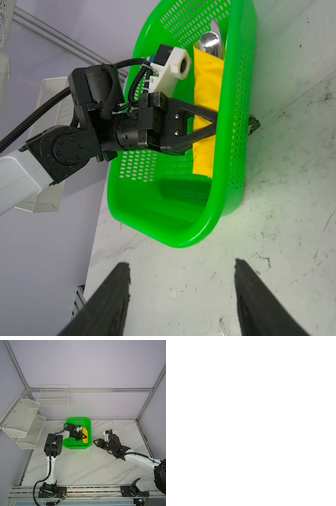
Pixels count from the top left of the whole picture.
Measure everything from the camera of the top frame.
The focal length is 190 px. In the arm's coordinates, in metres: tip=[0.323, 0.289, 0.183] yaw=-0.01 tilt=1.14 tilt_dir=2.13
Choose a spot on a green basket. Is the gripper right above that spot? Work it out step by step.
Green basket: pixel (204, 232)
Going straight down, the gripper lands at: (299, 258)
Error right in the picture ~ -0.053 m
Error up in the picture ~ 0.022 m
Picture right, in the arm's axes = (cos(yaw), sin(yaw)) = (cos(-0.01), sin(-0.01)) = (1.000, -0.010)
Picture up, in the arm's axes = (-sin(yaw), cos(yaw)) = (0.010, 1.000)
Move = error right * picture right + error up * picture up = -0.053 * (1.000, -0.010) + 0.022 * (0.010, 1.000) = (-0.053, 0.023) m
Goal = tip + move = (0.323, 0.289) + (-0.053, 0.023) = (0.270, 0.312) m
Length of the move = sqrt((-0.053)**2 + 0.023**2) = 0.058 m
Lined up (within 0.02 m)? 0.058 >= 0.02, so no
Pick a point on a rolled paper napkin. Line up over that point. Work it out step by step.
Rolled paper napkin: pixel (206, 81)
Going straight down, the gripper lands at: (299, 258)
Error right in the picture ~ -0.039 m
Error up in the picture ~ 0.202 m
Picture right, in the arm's axes = (cos(yaw), sin(yaw)) = (cos(-0.01), sin(-0.01)) = (1.000, -0.010)
Picture up, in the arm's axes = (-sin(yaw), cos(yaw)) = (0.010, 1.000)
Move = error right * picture right + error up * picture up = -0.039 * (1.000, -0.010) + 0.202 * (0.010, 1.000) = (-0.037, 0.202) m
Goal = tip + move = (0.323, 0.289) + (-0.037, 0.202) = (0.286, 0.491) m
Length of the move = sqrt((-0.037)**2 + 0.202**2) = 0.205 m
Already lined up (within 0.02 m)? 0.205 >= 0.02, so no
